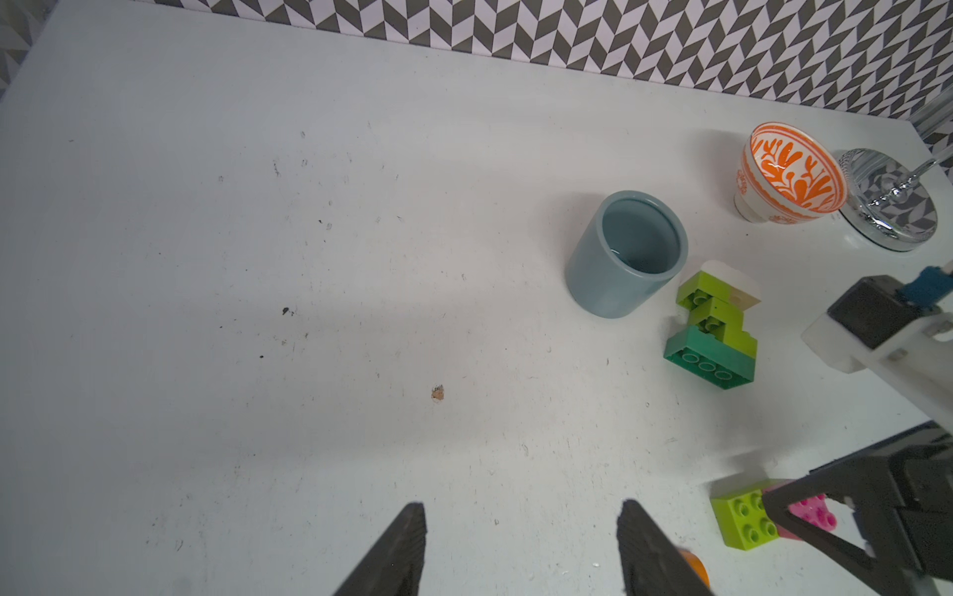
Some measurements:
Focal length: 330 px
In this image, is the cup at [633, 241] narrower than 0.2 meters? Reply YES or NO. YES
What's the range from the camera to the cup at [633, 241] in metres? approximately 0.294 meters
